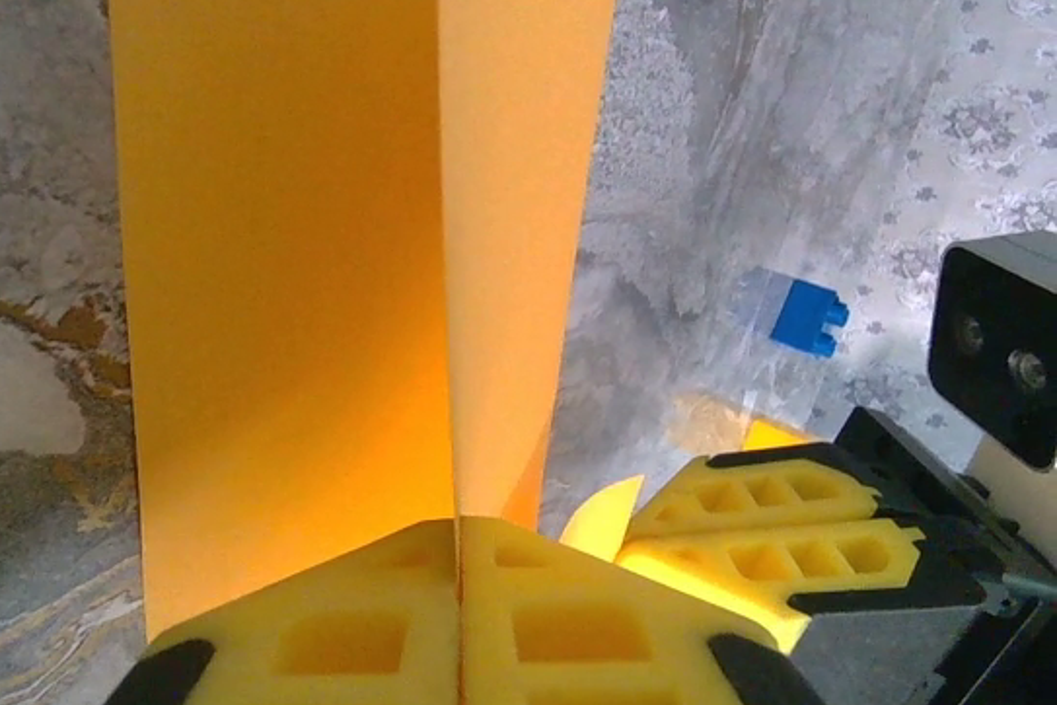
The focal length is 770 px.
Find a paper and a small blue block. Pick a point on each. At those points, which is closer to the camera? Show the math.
Paper: pixel (281, 36), depth ≈ 8.6 cm
Small blue block: pixel (812, 308), depth ≈ 35.5 cm
Depths: 8.6 < 35.5
Answer: paper
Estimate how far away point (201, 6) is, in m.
0.078
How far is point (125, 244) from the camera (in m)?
0.081
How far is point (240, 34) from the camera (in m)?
0.082
